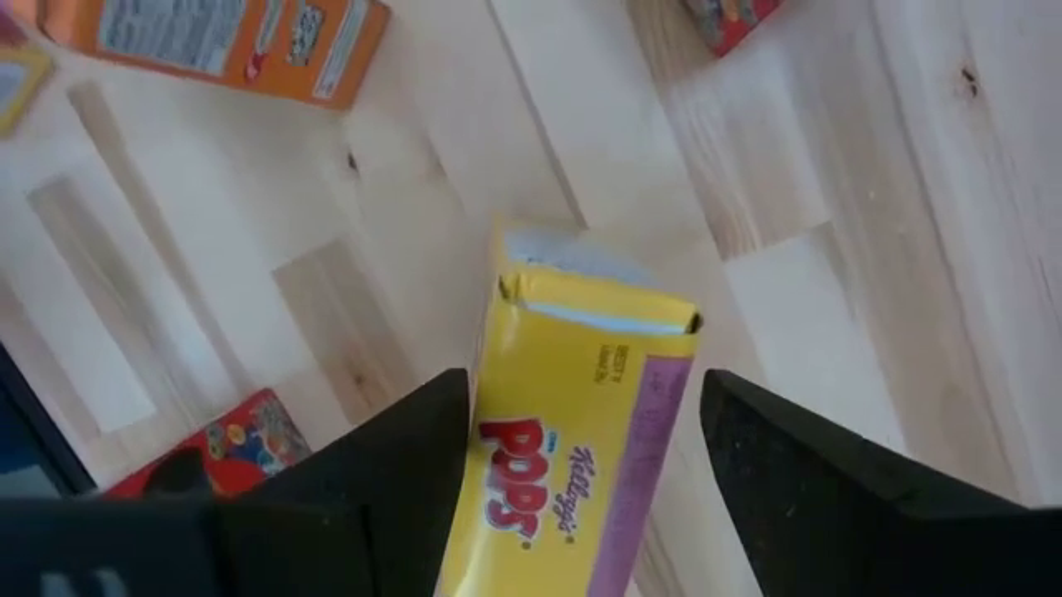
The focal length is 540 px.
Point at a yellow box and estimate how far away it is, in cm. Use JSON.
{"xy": [588, 340], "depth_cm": 9.2}
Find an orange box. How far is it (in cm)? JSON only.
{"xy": [286, 48], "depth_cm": 15.2}
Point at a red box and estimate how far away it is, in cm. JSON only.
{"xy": [249, 445], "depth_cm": 21.6}
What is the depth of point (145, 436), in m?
0.26
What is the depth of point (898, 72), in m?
0.19
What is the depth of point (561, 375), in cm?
9.4
